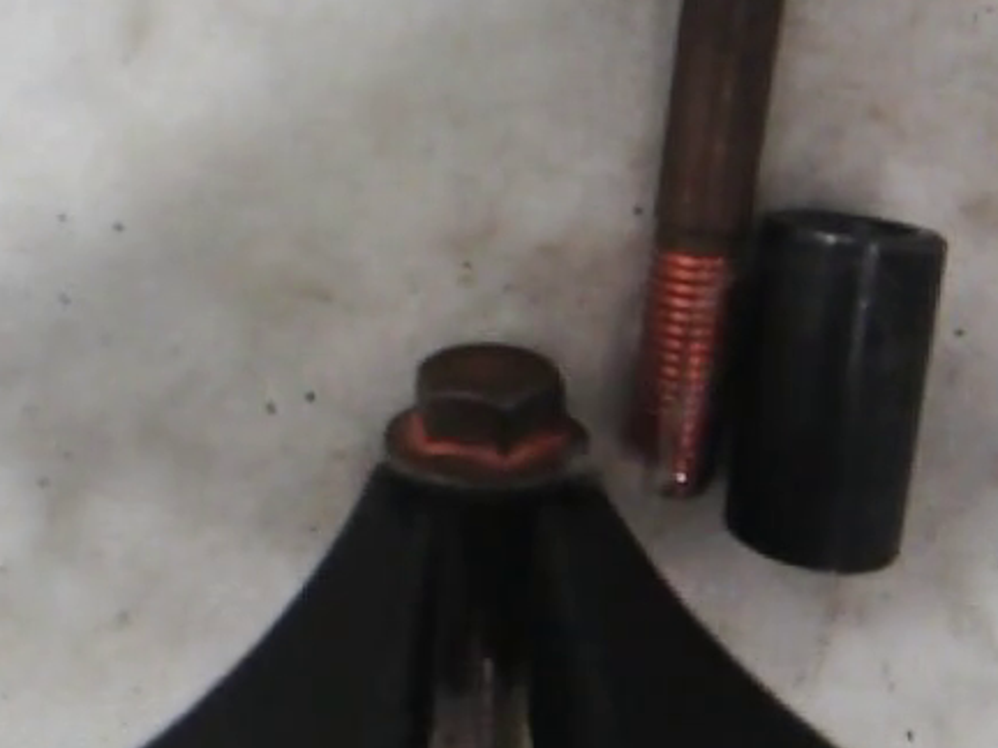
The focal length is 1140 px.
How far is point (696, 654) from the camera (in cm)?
8.0
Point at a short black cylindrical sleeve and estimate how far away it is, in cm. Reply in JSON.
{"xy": [835, 391], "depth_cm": 11.1}
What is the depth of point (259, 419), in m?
0.120
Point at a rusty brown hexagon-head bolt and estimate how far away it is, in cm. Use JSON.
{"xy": [488, 416], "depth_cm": 11.0}
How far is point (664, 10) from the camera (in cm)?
11.6
